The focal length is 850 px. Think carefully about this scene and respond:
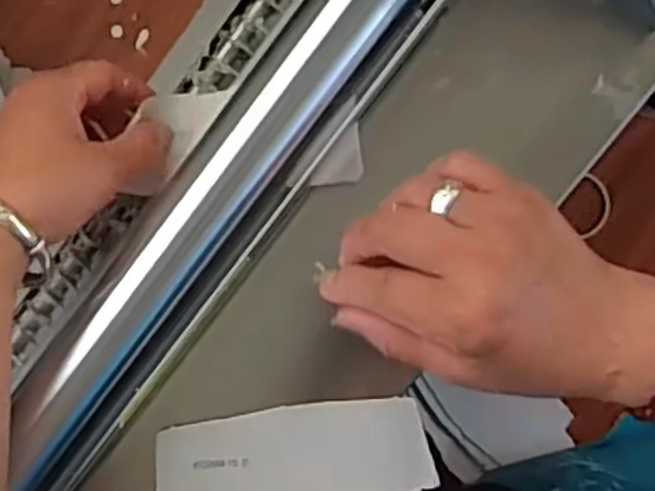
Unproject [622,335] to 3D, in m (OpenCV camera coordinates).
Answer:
(0.119, 0.039, 0.366)

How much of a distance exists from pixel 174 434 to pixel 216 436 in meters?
0.021

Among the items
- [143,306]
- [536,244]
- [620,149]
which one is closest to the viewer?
[536,244]

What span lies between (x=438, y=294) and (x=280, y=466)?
0.440ft

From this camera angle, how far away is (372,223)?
1.227 feet

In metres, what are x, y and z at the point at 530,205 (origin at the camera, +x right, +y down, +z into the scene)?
(0.082, -0.015, 0.369)

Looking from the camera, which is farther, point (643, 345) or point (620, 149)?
point (620, 149)

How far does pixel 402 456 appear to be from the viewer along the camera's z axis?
423 mm

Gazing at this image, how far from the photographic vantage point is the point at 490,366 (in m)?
0.358

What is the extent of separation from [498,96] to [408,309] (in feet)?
0.421

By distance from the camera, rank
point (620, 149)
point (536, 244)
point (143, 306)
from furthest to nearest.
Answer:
point (620, 149)
point (143, 306)
point (536, 244)

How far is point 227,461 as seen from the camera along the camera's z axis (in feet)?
1.382

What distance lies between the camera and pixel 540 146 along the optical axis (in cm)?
43.0

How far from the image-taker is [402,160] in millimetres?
426

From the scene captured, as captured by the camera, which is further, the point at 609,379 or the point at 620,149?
the point at 620,149

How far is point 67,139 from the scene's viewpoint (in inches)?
15.18

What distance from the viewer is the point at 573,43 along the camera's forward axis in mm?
430

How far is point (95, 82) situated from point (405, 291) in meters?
0.188

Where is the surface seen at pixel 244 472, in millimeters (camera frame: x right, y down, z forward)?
(-43, 116, 421)

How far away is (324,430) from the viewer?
426 millimetres

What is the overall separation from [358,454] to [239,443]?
60 mm

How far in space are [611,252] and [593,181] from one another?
50 millimetres

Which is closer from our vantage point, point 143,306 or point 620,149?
point 143,306
